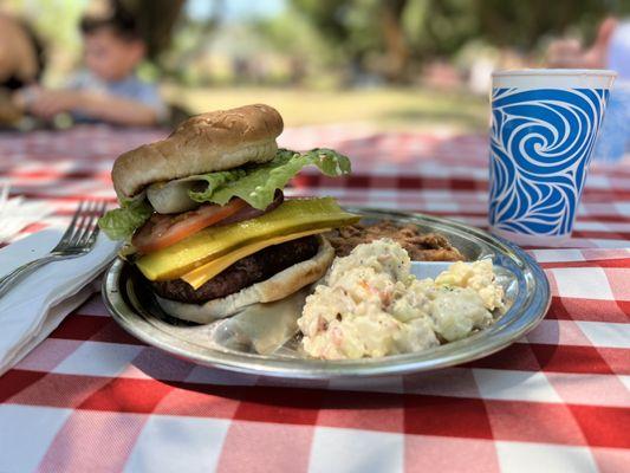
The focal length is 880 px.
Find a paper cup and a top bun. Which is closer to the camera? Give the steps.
Paper cup: at (543, 149), depth ~ 58.6 cm
Top bun: at (201, 148), depth ~ 51.1 cm
Depths: 51.1 < 58.6
Closer to the camera: top bun
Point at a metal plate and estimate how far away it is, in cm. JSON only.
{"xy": [277, 322], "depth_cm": 48.5}
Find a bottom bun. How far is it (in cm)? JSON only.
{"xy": [255, 290], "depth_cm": 49.3}
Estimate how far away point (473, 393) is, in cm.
41.5
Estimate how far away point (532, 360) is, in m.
0.440
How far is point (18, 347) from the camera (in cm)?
44.2
